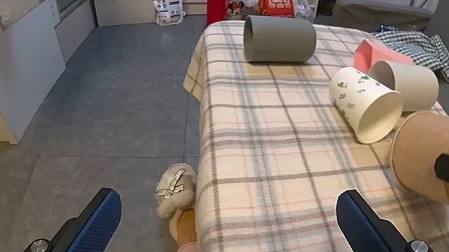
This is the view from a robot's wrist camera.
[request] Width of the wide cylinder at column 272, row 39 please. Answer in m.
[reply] Approx. 0.067 m.
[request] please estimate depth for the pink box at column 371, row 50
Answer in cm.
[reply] Approx. 34.5 cm.
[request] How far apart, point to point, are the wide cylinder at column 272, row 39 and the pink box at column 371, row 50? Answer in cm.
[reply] Approx. 15.4 cm.
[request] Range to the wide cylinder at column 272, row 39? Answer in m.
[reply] Approx. 0.359 m.
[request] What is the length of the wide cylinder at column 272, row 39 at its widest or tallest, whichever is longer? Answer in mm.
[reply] Approx. 112 mm.
